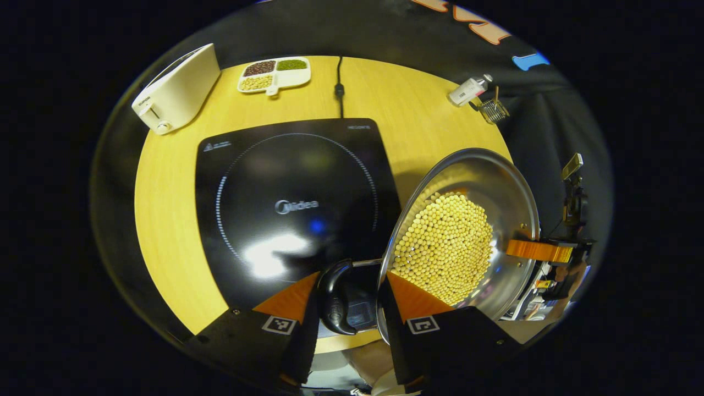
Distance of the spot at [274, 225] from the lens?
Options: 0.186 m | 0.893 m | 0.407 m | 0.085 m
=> 0.186 m
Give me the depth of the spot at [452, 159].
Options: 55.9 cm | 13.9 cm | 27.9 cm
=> 13.9 cm
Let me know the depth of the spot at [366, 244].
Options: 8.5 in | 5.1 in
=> 8.5 in
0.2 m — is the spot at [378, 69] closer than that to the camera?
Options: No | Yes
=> No
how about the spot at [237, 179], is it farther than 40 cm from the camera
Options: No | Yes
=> No
